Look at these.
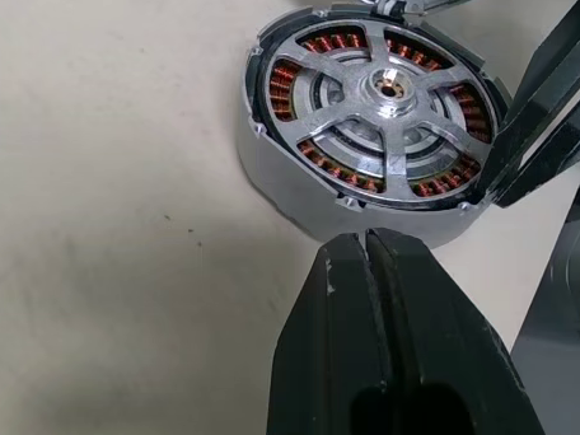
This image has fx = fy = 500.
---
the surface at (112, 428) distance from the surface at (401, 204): 3.6 inches
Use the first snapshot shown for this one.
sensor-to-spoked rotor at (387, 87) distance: 6.2 inches
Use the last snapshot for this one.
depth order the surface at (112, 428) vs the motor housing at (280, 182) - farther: the motor housing at (280, 182)
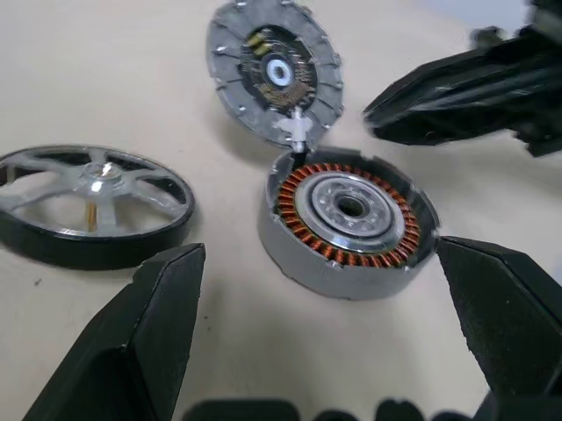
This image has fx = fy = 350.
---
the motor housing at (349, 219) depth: 6.8 inches
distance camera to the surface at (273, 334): 5.7 inches
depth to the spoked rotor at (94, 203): 5.7 inches
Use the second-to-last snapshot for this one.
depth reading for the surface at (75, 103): 6.0 inches
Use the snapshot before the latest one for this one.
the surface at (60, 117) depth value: 5.9 inches
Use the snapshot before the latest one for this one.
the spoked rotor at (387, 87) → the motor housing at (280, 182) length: 1.9 inches
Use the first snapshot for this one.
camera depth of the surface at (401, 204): 5.5 inches
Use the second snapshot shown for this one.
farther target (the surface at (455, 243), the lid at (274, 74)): the lid at (274, 74)
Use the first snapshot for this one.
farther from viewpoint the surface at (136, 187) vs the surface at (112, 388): the surface at (136, 187)
